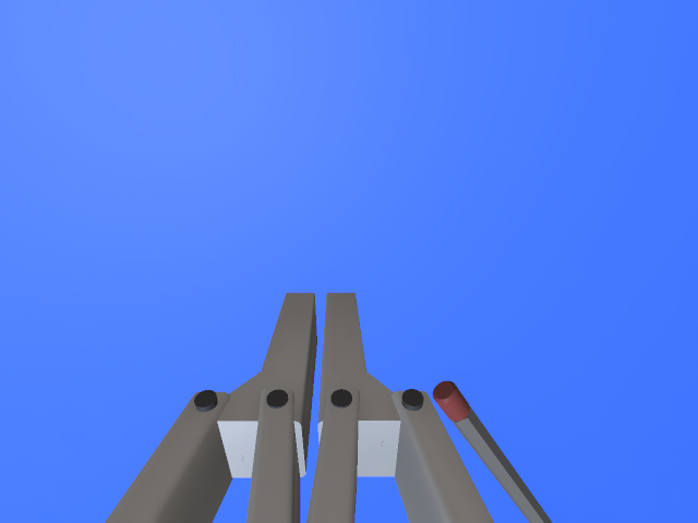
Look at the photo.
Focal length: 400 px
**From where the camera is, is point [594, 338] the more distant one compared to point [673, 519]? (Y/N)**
N.

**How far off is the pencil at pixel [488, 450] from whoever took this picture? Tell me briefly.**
Seen from the camera, the pencil at pixel [488, 450] lies at a depth of 16.5 cm.

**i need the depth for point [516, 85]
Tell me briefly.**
Point [516, 85] is at a depth of 10.2 cm.

